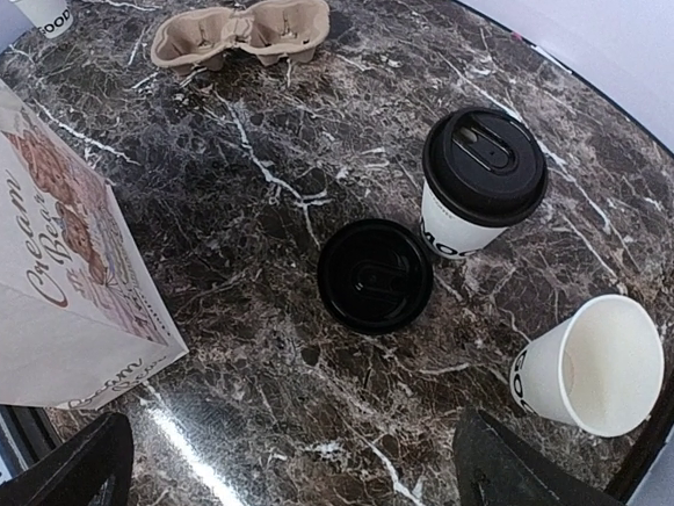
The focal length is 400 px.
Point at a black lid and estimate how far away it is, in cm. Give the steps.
Position in the image: (374, 265)
Endpoints: (318, 276), (432, 276)
Apparent size = 432 - 318 = 114 px
Real size ≈ 8.8 cm
Depth = focal length * real size / apparent size = 400 * 8.8 / 114 = 30.9 cm
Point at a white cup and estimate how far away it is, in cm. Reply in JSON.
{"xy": [43, 5], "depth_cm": 49.9}
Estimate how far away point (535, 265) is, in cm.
31.4
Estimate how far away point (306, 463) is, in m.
0.280
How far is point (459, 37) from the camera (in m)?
0.429
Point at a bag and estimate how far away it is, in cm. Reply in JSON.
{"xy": [51, 317], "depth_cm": 16.4}
